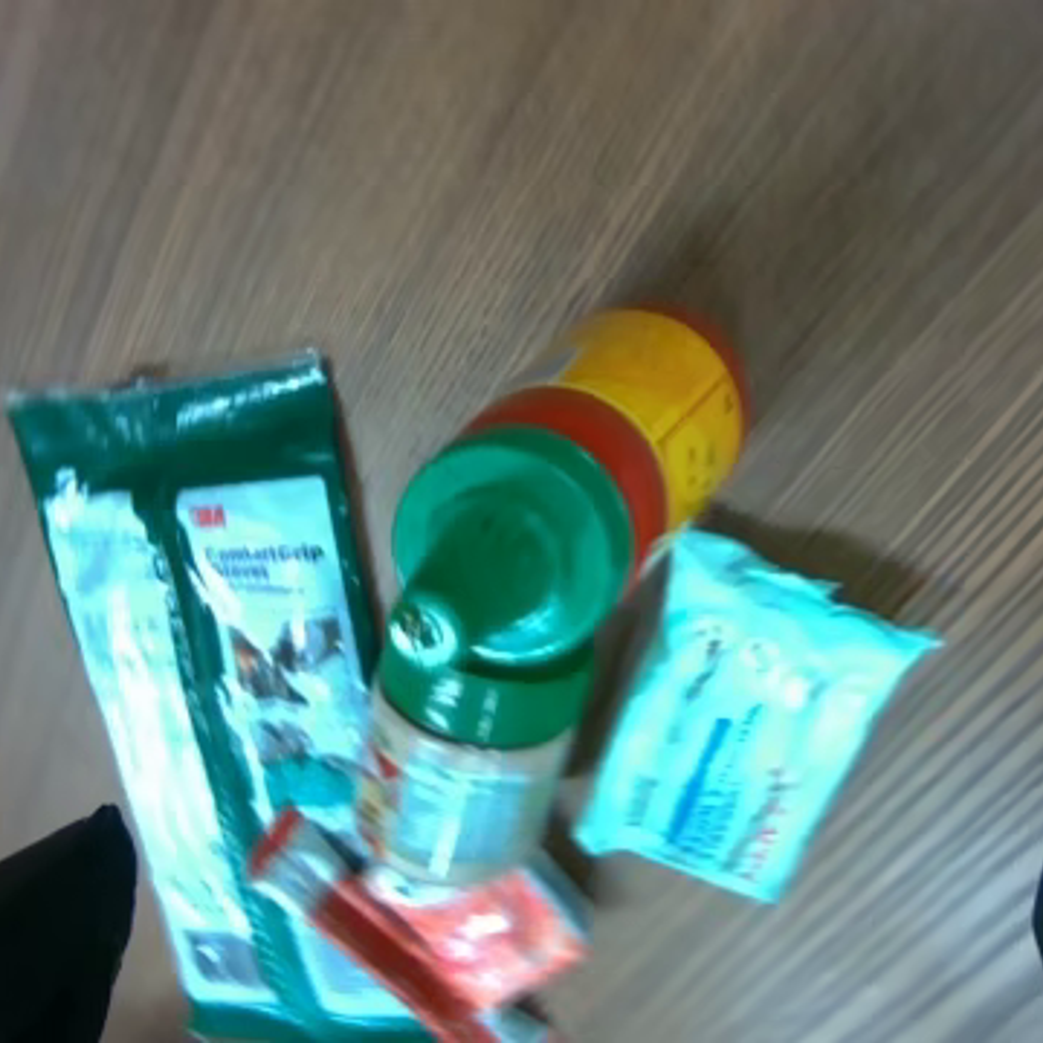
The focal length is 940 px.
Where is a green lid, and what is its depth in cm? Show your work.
Location: (514, 531)
Edges: (490, 433), (536, 661)
Apparent size = √((536 - 490)² + (661 - 433)²) = 233 px
Physical size ≈ 4.5 cm
Depth = focal length · physical size / apparent size = 940 · 4.5 / 233 = 18.2 cm
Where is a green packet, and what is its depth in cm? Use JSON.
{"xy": [183, 473], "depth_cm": 34.2}
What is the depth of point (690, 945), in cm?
36.2
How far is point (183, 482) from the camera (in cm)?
34.3
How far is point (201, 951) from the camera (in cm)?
40.9
